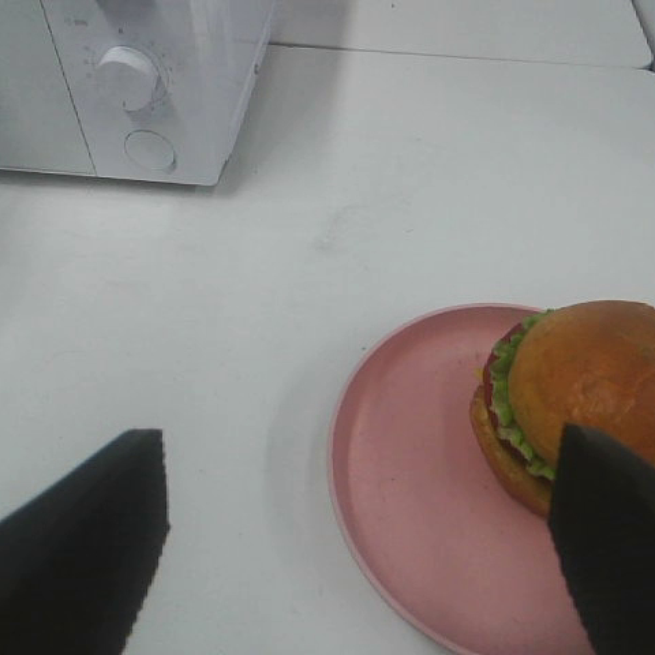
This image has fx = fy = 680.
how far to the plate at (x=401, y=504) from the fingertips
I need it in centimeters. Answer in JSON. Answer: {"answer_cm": 26.1}
